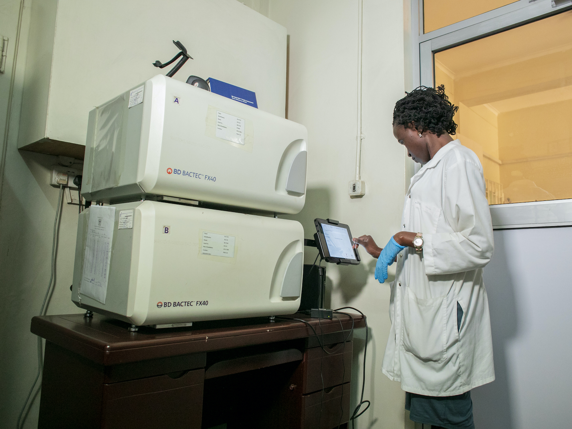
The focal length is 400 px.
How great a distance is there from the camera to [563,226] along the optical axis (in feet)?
4.40

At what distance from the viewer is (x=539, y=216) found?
1386 millimetres

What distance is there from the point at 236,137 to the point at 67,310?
40.6 inches

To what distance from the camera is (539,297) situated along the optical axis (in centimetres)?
137

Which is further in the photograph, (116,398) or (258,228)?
(258,228)

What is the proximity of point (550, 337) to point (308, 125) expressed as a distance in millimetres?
1407

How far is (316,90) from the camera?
2080mm

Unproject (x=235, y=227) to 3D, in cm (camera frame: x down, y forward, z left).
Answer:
(4, 112, 14)

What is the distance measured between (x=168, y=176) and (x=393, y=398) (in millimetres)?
1225

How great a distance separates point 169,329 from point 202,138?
1.67 feet

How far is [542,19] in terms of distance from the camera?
152 cm

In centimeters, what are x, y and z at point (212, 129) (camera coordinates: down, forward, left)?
(-23, 109, 20)

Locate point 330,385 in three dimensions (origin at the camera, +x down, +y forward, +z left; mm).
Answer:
(594, 1373, -155)

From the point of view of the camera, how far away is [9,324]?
1464 mm

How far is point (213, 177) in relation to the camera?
1089 mm

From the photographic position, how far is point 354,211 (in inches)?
70.9

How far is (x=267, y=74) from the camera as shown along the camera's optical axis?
6.47 ft

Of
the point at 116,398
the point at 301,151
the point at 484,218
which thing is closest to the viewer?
the point at 116,398

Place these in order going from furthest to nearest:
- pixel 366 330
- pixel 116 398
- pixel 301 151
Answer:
pixel 366 330
pixel 301 151
pixel 116 398

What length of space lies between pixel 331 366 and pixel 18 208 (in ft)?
4.24

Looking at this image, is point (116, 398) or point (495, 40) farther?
point (495, 40)

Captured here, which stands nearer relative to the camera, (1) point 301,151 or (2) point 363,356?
(1) point 301,151

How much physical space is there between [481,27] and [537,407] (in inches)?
58.1
